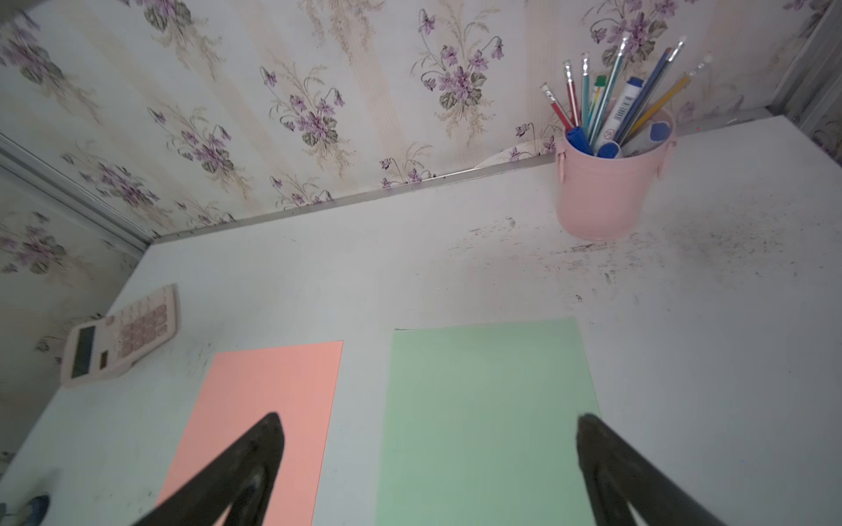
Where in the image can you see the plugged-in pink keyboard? not in view
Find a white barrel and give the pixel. no white barrel in view
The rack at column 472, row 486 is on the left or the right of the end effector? not in the image
